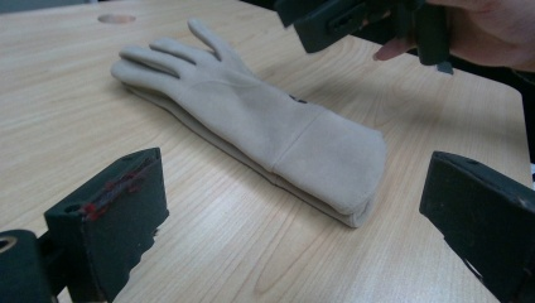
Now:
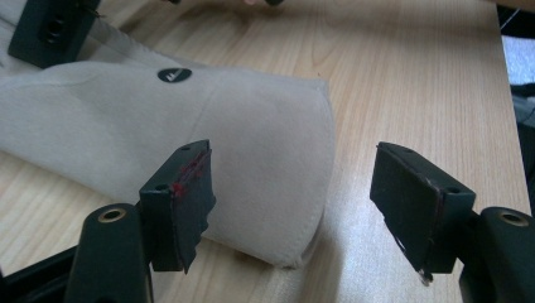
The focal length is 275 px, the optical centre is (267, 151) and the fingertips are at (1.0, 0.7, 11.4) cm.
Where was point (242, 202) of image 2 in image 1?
[327, 172]
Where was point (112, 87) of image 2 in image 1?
[261, 94]
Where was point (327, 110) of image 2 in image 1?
[383, 147]
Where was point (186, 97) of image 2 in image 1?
[304, 111]
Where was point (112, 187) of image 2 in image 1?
[250, 146]
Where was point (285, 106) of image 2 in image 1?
[358, 134]
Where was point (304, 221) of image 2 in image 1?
[364, 189]
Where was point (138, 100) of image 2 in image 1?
[275, 104]
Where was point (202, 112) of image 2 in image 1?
[312, 122]
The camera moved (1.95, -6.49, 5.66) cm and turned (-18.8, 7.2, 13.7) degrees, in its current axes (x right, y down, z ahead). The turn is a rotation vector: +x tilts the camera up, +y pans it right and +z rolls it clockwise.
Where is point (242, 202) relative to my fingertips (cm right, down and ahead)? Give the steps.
Same point in image 1: (327, 172)
Lens distortion: small
With the camera's turn undone = (327, 172) rotated by (18.8, -7.2, -13.7) degrees = (285, 70)
Parallax in y = 70 - 202 = -132 px
Pixels from centre = 70 - 151 = -81 px
Depth = (focal length · move down - pixels from centre · move ahead) / parallax = (275 · (-6.49) - (-81) · 5.66) / (-132) = (-1784.75 - (-458.46)) / (-132) = -1326.29 / (-132) = 10.0 cm
Right of the camera = (x - centre x) · depth / focal length = (242 - 267) · 10.0 / 275 = -0.9 cm
Down from the camera = (y - centre y) · depth / focal length = (202 - 151) · 10.0 / 275 = 1.9 cm
Offset = (right, down, depth) - fingertips = (-0.9, 1.9, 10.0) - (1.0, 0.7, 11.4) = (-1.9, 1.2, -1.4) cm
Between the fingers? yes
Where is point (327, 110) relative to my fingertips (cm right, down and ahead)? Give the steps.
Same point in image 1: (383, 147)
Lens distortion: small
With the camera's turn undone = (383, 147) rotated by (18.8, -7.2, -13.7) degrees = (336, 31)
Parallax in y = 31 - 110 = -79 px
Pixels from centre = 31 - 151 = -120 px
Depth = (focal length · move down - pixels from centre · move ahead) / parallax = (275 · (-6.49) - (-120) · 5.66) / (-79) = (-1784.75 - (-679.2)) / (-79) = -1105.55 / (-79) = 14.0 cm
Right of the camera = (x - centre x) · depth / focal length = (327 - 267) · 14.0 / 275 = 3.1 cm
Down from the camera = (y - centre y) · depth / focal length = (110 - 151) · 14.0 / 275 = -2.1 cm
Offset = (right, down, depth) - fingertips = (3.1, -2.1, 14.0) - (1.0, 0.7, 11.4) = (2.1, -2.8, 2.6) cm
Between the fingers? no
